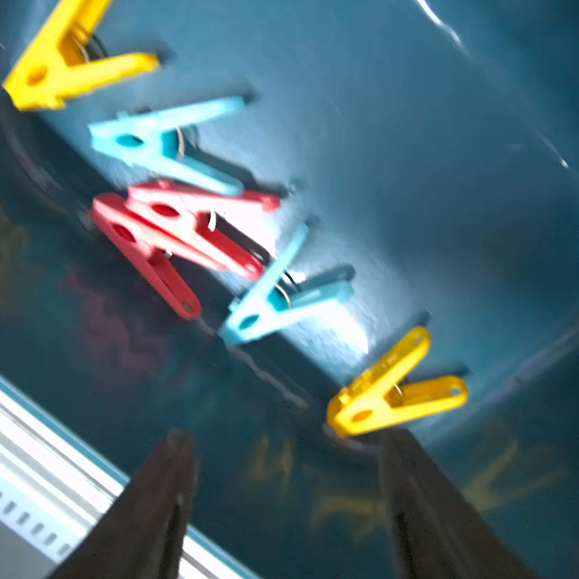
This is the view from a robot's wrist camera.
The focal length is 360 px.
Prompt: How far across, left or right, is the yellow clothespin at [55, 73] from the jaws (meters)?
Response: left 0.078m

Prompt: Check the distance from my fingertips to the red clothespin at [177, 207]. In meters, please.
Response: 0.087m

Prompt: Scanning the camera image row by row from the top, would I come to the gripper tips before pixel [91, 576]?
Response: yes

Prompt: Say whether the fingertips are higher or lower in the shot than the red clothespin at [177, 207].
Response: lower

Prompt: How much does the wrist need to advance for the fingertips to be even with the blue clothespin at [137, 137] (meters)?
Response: 0.073m

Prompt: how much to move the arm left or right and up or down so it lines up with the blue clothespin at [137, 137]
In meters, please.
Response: left 0.053m and up 0.065m

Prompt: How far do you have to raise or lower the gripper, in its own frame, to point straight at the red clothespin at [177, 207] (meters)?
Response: up 0.043m

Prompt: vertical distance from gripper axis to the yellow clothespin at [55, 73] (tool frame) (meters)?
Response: up 0.085m

